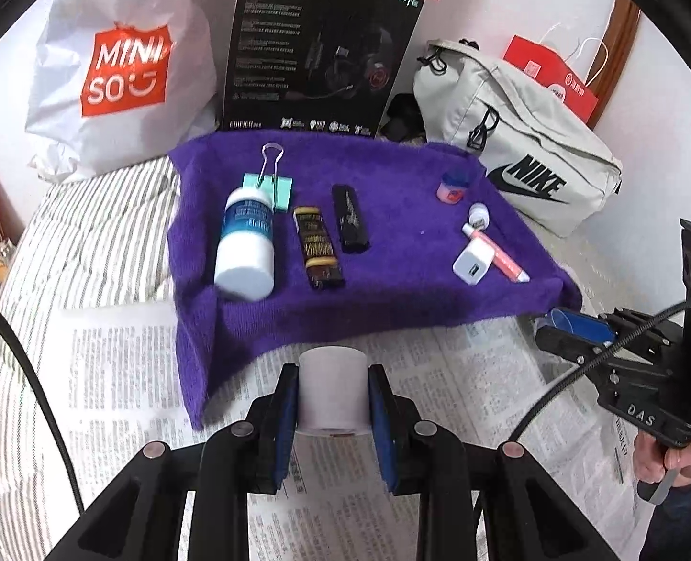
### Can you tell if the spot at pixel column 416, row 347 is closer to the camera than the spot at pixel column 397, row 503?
No

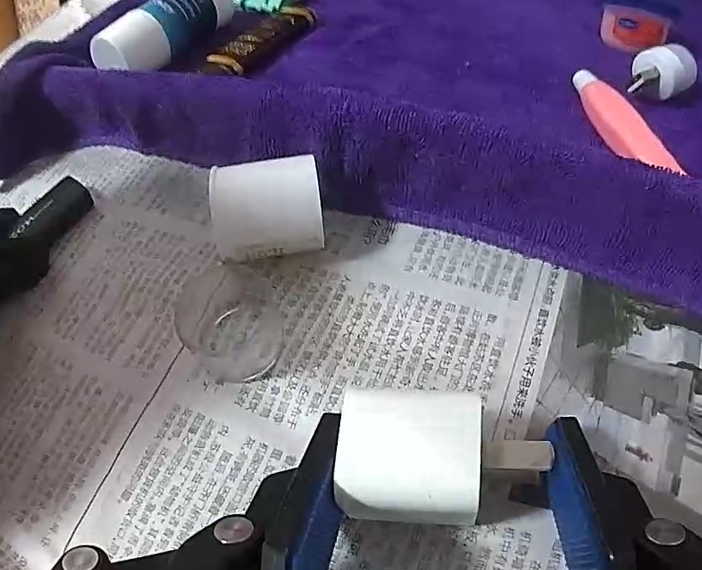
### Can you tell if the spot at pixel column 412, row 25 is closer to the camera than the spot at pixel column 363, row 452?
No

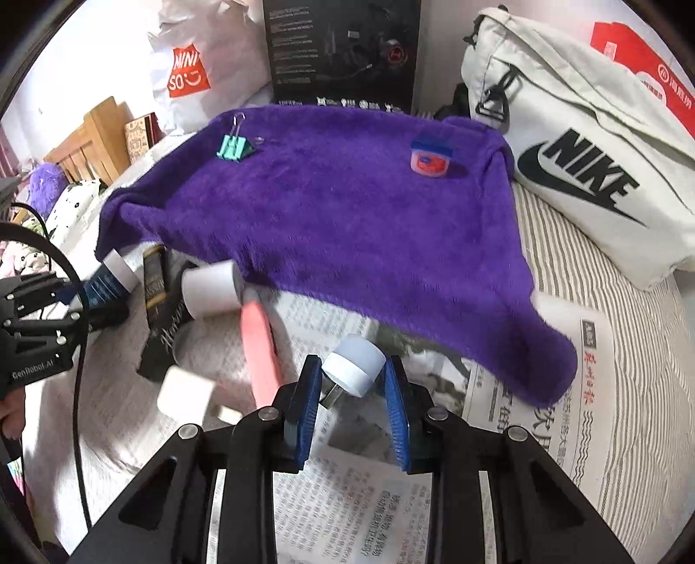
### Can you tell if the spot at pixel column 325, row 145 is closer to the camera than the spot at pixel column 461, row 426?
No

